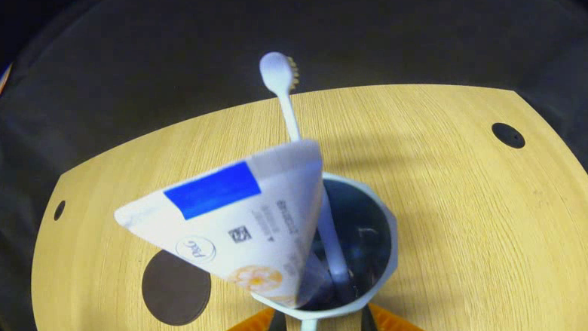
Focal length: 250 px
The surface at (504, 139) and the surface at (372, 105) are 20.6 centimetres apart.
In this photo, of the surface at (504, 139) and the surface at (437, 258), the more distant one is the surface at (504, 139).
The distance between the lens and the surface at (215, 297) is 19.5 centimetres.
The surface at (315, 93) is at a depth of 37.3 centimetres.
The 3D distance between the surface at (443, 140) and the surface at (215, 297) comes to 33.3 centimetres.
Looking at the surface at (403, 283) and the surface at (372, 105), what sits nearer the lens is the surface at (403, 283).
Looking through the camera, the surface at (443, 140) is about 26.4 centimetres away.
